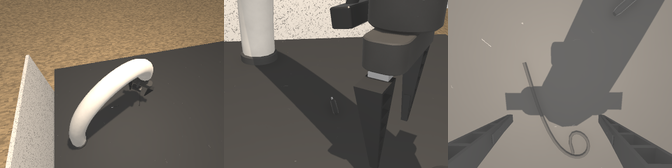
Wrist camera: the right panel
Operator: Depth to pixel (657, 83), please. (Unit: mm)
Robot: 187 millimetres or so.
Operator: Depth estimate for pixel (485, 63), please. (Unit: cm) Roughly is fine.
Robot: That's 19 centimetres.
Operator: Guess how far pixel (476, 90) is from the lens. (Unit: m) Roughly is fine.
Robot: Its depth is about 0.19 metres.
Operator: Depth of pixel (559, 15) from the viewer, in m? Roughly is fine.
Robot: Pixel (559, 15) sits about 0.17 metres away.
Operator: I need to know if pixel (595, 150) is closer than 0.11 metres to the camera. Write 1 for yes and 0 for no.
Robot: 0
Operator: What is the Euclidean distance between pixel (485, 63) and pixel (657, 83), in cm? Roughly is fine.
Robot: Approximately 26 centimetres.
